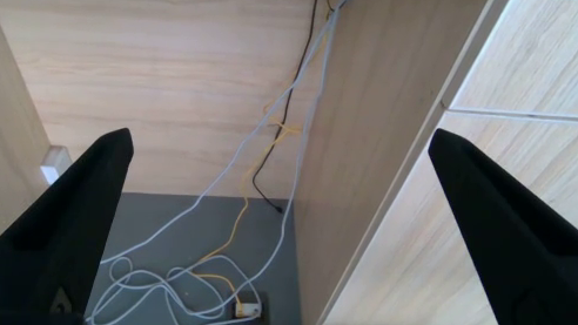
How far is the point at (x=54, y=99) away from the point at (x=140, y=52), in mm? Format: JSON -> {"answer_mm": 297}
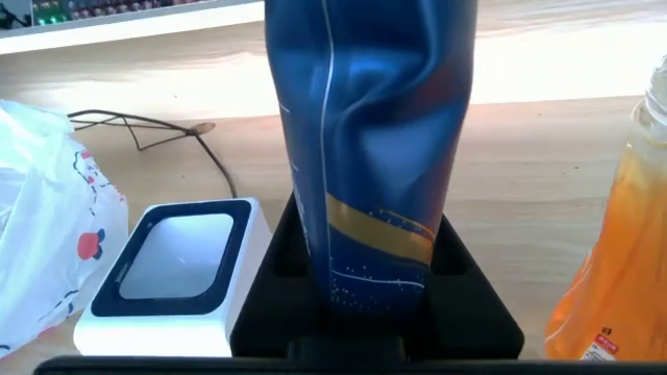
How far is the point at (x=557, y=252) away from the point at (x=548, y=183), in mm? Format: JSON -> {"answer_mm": 85}
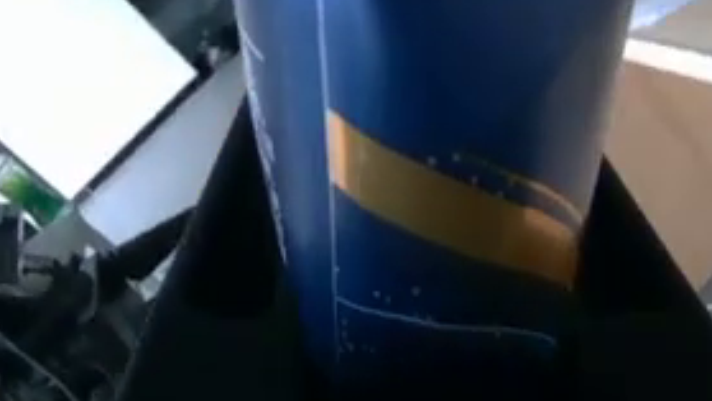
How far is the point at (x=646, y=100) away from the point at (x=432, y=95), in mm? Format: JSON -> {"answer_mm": 1389}
